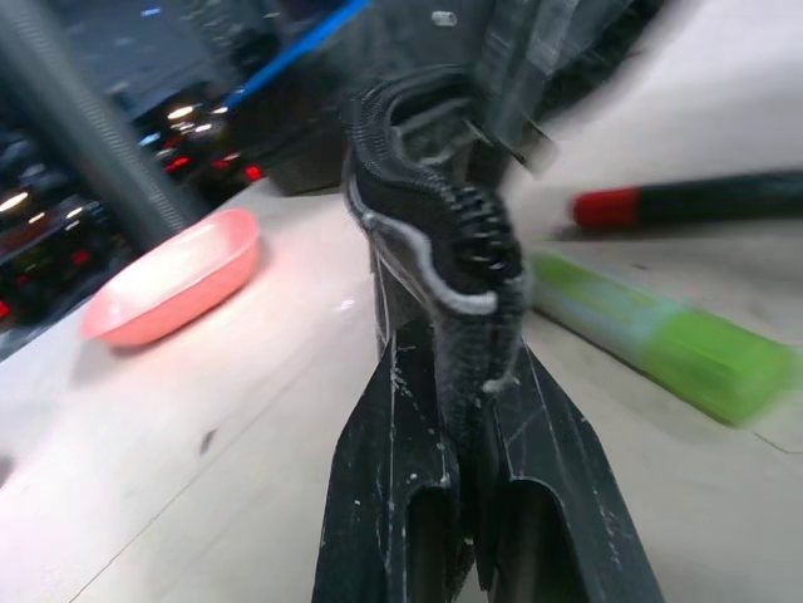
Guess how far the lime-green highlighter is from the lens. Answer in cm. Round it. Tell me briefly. Approximately 13 cm.
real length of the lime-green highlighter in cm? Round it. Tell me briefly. 9 cm.
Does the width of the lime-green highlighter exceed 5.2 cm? no
